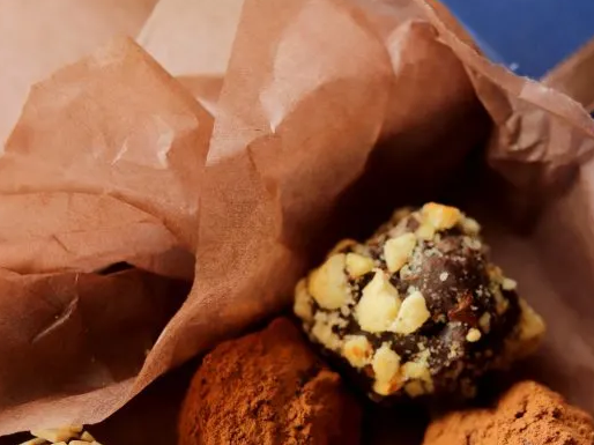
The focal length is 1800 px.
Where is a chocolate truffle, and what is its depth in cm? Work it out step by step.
Position in the image: (418, 305)
Endpoints: (295, 291), (543, 325)
Span in the image = sqrt((543 - 295)^2 + (325 - 291)^2) = 250 px
Real span: about 3.7 cm
Depth = focal length * real span / span in the image = 1800 * 3.7 / 250 = 26.6 cm
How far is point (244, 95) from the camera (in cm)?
26.1
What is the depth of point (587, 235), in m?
0.279
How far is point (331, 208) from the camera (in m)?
0.280
